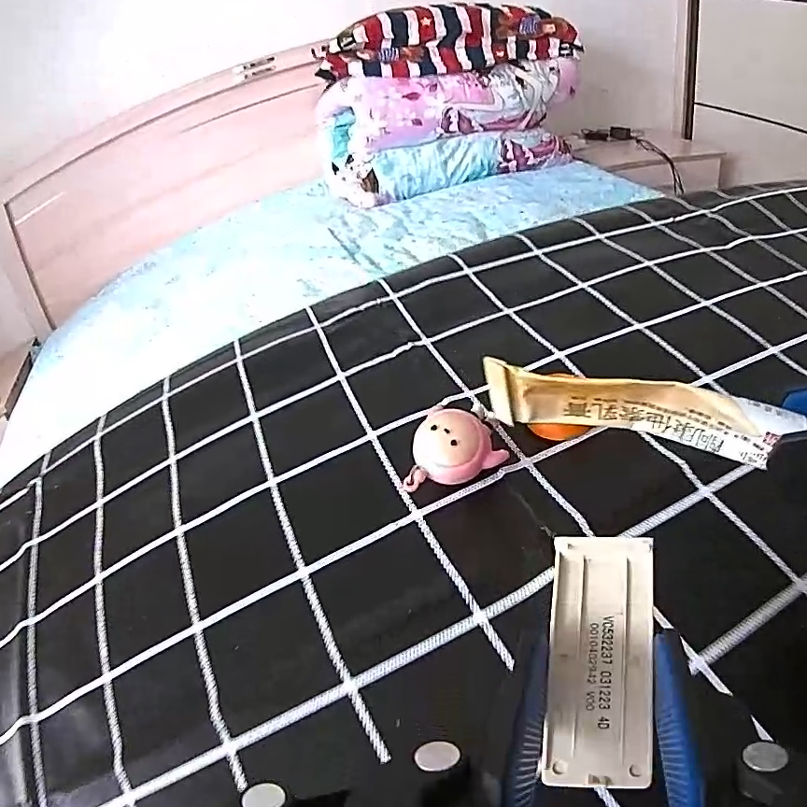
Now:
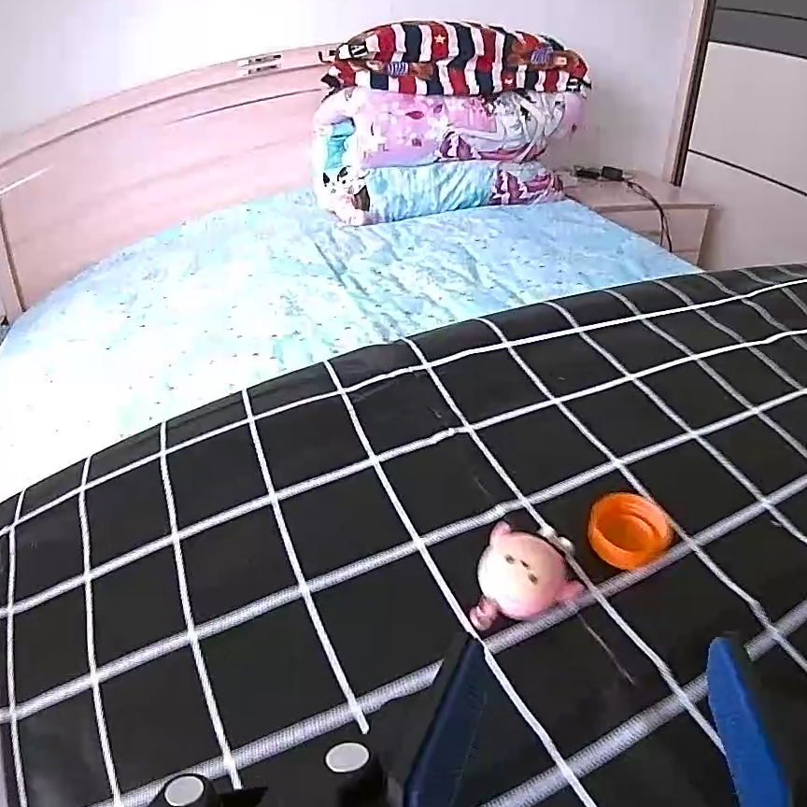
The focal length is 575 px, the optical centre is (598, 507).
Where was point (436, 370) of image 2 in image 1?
[401, 299]
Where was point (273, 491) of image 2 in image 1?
[254, 412]
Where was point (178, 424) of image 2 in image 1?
[180, 374]
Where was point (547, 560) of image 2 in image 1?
[469, 427]
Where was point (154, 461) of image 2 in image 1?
[158, 404]
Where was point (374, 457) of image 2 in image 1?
[340, 373]
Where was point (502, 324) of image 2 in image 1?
[466, 257]
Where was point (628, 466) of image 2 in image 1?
[569, 356]
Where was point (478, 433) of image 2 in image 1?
[434, 344]
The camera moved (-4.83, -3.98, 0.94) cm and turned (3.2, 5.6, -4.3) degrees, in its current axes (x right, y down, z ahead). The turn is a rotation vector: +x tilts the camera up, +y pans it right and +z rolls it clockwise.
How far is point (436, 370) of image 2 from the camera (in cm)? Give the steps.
Match in image 1: (401, 299)
Lens distortion: too large to triangulate
Depth ≈ 28.5 cm
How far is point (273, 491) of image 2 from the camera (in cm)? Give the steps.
Match in image 1: (254, 412)
Lens distortion: too large to triangulate
Depth ≈ 21.7 cm
